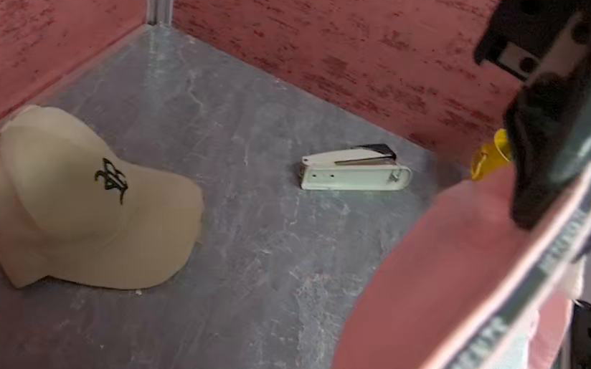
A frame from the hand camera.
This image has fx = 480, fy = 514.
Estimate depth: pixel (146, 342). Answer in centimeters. Approximately 45.1 cm
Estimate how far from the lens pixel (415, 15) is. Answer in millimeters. Approximately 736 mm
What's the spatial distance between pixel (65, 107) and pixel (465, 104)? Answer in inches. Approximately 23.2 in
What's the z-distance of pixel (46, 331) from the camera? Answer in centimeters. Approximately 42.8 cm
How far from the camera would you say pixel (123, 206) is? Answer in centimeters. Approximately 49.4 cm
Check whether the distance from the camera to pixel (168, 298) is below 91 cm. Yes
